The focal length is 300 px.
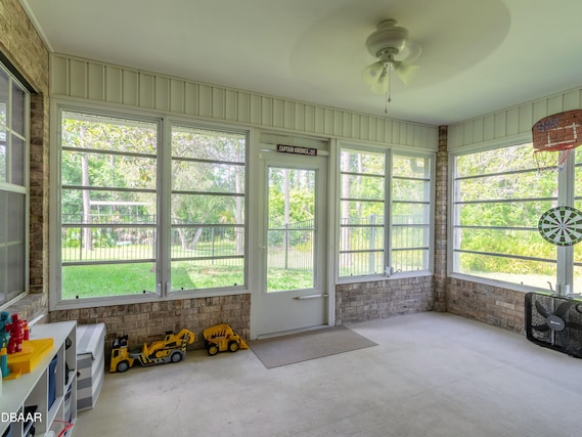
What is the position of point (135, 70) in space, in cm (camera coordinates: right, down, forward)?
(-159, -151, 307)

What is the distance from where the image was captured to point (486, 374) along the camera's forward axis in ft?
9.61

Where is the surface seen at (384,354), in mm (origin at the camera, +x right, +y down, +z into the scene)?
(1016, 1489, 3334)

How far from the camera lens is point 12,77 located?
89.0 inches

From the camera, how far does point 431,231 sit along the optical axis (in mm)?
4995

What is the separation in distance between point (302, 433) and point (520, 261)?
3667 mm

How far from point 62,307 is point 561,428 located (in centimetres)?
419

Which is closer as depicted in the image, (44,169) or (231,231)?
(44,169)

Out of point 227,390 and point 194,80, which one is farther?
point 194,80

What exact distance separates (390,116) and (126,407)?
4.60 meters

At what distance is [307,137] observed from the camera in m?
4.08

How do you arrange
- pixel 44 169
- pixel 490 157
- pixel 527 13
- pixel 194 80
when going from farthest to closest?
pixel 490 157, pixel 194 80, pixel 44 169, pixel 527 13

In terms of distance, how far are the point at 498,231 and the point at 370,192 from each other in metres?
1.83

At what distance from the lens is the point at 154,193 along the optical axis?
10.6 feet

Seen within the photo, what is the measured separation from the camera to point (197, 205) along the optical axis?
343cm

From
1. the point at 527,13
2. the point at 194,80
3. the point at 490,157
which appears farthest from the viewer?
the point at 490,157

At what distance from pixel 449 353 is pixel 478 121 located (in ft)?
10.8

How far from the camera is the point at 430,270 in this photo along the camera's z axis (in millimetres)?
5006

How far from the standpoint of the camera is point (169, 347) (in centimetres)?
306

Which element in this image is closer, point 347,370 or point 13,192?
point 13,192

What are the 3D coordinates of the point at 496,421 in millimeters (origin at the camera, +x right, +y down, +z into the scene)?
(1508, 1487, 2246)

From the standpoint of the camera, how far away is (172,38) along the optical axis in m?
2.54

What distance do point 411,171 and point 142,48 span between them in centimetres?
400
